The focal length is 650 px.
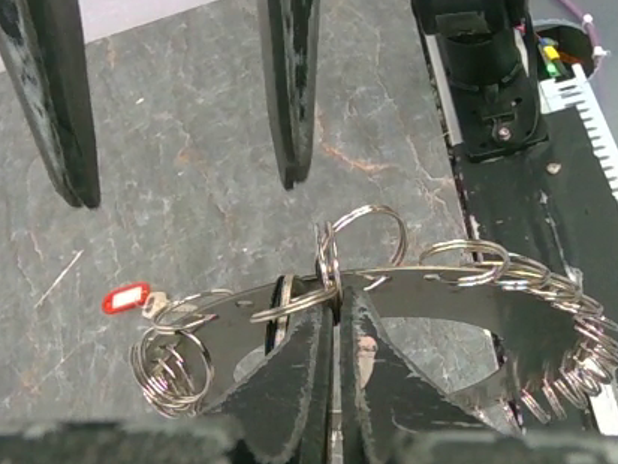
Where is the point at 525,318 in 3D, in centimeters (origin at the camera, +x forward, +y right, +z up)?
(16.8, 5.7, -2.3)

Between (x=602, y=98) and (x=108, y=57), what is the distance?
1.942 feet

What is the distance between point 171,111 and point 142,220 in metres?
0.15

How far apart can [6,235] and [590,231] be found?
1.894 ft

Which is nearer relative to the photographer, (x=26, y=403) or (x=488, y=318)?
(x=488, y=318)

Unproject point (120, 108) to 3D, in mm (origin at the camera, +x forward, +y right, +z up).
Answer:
(761, -218, 143)

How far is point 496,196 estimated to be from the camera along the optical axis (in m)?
0.52

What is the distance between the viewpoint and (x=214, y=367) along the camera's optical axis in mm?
180

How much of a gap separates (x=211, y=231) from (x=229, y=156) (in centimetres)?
8.9

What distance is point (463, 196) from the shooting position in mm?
537

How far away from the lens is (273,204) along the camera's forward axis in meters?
0.60

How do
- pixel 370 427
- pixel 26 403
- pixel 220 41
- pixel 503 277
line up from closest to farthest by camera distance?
1. pixel 370 427
2. pixel 503 277
3. pixel 26 403
4. pixel 220 41

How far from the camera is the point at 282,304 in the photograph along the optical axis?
14.7 centimetres

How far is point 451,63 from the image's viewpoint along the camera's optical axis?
1.841 ft

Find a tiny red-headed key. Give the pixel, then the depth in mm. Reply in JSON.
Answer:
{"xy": [126, 300], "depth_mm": 593}

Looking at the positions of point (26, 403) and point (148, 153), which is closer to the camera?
point (26, 403)

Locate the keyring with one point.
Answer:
(590, 327)

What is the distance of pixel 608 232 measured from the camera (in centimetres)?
47.0

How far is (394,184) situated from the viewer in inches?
22.27
